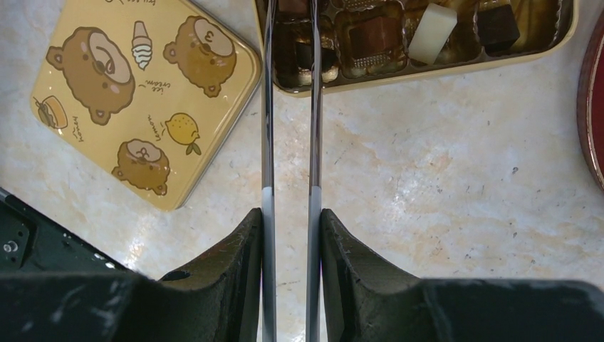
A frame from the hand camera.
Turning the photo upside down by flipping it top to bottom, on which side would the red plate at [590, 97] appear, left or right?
right

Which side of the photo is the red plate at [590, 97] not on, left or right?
left

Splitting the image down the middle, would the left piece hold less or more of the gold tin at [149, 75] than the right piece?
more

